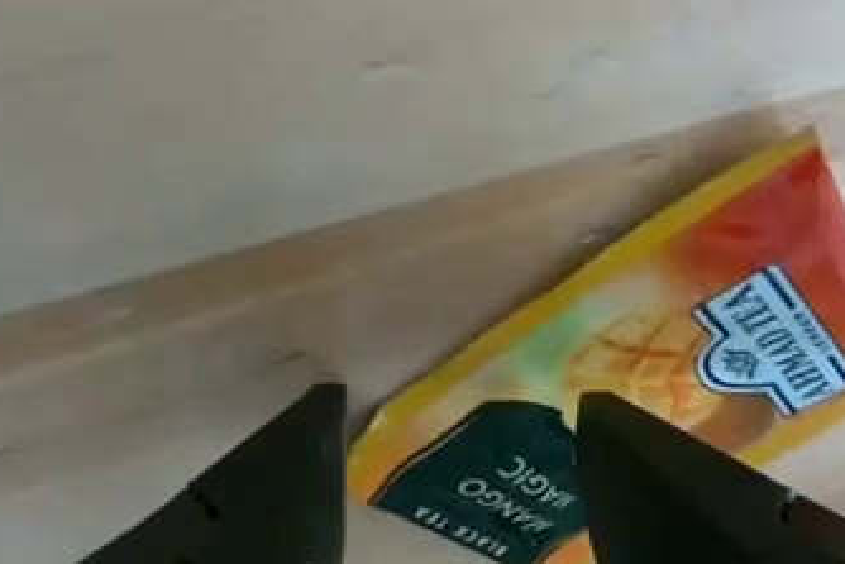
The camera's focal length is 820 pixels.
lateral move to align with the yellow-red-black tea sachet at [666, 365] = Right 28mm
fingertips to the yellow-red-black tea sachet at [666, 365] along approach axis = 7mm
